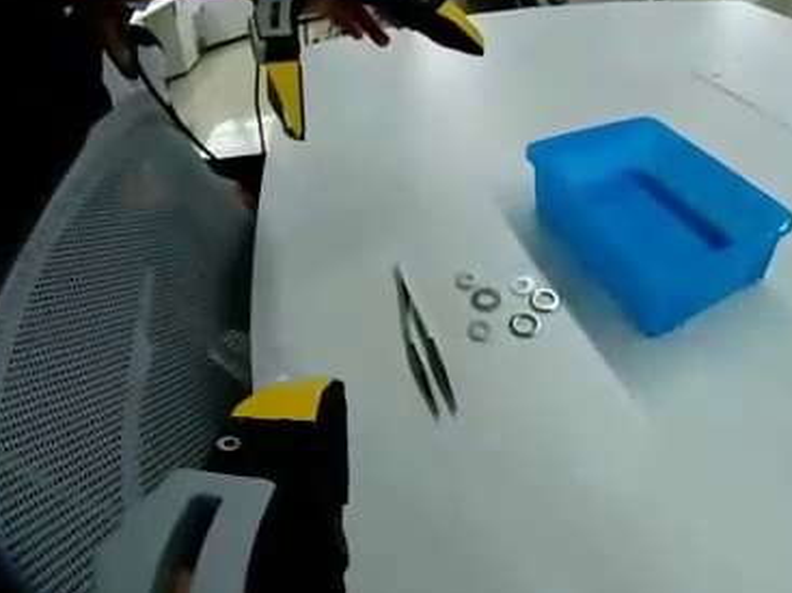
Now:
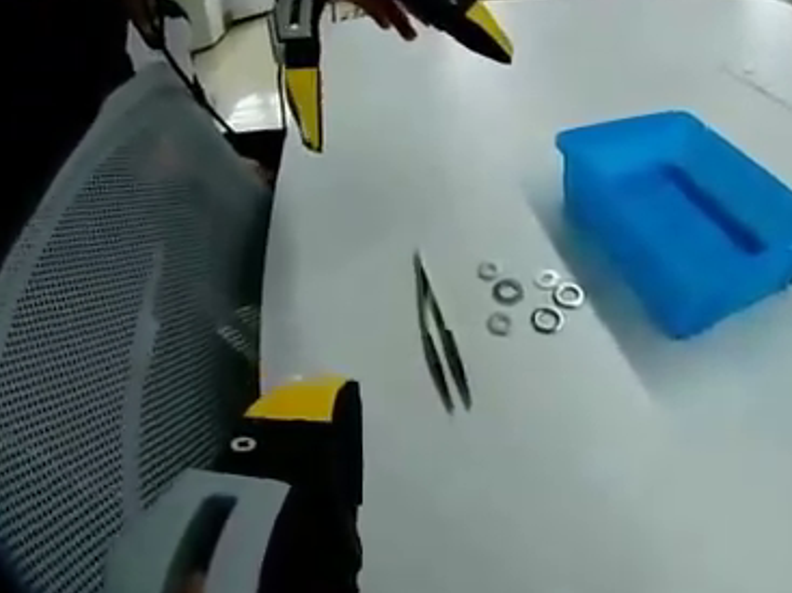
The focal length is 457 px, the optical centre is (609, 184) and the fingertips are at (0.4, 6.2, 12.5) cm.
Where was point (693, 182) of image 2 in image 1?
[663, 186]
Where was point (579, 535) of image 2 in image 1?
[565, 530]
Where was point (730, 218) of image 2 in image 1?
[699, 219]
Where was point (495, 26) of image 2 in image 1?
[467, 21]
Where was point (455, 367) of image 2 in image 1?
[439, 373]
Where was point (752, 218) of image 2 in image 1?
[720, 217]
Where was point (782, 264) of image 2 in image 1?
[749, 259]
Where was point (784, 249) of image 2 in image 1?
[750, 244]
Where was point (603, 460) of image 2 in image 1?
[584, 459]
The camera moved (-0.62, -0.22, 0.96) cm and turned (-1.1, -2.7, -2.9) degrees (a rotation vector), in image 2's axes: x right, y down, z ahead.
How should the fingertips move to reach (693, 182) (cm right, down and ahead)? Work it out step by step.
Match in image 1: (663, 186)
Lens distortion: small
Without the rotation = (663, 186) rotated by (1.1, 2.7, 2.9) degrees = (685, 181)
Parallax in x = 685 - 693 = -8 px, too small to triangulate
Depth: about 37.4 cm
Right of the camera = (x - centre x) * depth / focal length = (693 - 609) * 37.4 / 457 = 6.9 cm
Down from the camera = (y - centre y) * depth / focal length = (182 - 184) * 37.4 / 457 = -0.2 cm
Offset = (right, down, depth) - fingertips = (6.9, -0.2, 37.4) - (0.4, 6.2, 12.5) = (6.5, -6.4, 24.9) cm
Between the fingers? no
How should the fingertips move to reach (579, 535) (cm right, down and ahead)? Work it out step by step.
Match in image 1: (565, 530)
Lens distortion: too large to triangulate
Depth: about 15.5 cm
Right of the camera: about -1.3 cm
Down from the camera: about 15.3 cm
Offset = (right, down, depth) - fingertips = (-1.3, 15.3, 15.5) - (0.4, 6.2, 12.5) = (-1.7, 9.1, 3.0) cm
Between the fingers? no
